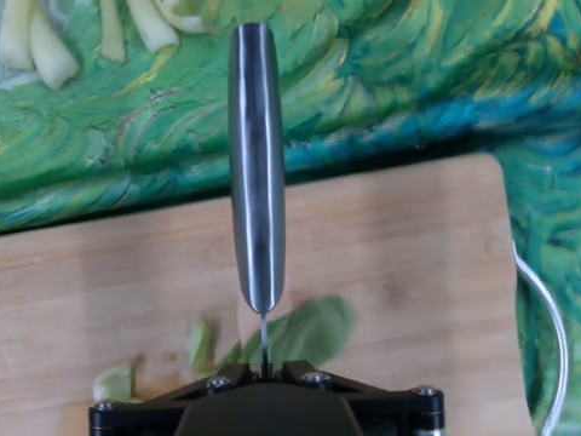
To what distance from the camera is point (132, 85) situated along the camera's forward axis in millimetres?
315

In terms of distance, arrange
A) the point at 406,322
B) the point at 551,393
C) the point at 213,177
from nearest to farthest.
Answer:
1. the point at 213,177
2. the point at 406,322
3. the point at 551,393

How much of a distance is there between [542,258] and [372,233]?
4.30 inches

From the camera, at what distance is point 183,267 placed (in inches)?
11.93

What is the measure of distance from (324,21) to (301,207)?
11.0cm

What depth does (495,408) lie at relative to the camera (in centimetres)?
31.9

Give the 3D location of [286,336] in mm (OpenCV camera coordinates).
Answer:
(-2, 66, 306)

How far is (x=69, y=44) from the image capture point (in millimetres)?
313

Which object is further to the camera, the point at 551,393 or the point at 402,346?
the point at 551,393

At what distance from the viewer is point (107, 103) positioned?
315 millimetres

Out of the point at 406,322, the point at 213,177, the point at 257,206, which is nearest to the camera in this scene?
the point at 257,206

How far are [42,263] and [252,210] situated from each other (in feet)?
0.608

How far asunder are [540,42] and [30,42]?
0.293 metres

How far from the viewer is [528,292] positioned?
33.3cm

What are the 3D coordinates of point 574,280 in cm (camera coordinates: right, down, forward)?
(17.0, 3.7, 33.5)

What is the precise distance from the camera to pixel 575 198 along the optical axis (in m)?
0.334

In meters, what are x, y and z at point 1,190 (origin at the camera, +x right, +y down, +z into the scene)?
(-0.161, -0.015, 0.301)

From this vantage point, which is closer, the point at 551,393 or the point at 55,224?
the point at 55,224

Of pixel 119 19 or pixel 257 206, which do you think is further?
pixel 119 19

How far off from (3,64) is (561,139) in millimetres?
328

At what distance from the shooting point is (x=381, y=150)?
0.305 metres

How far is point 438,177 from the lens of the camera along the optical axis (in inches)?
12.27

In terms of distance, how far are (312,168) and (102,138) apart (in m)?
0.123
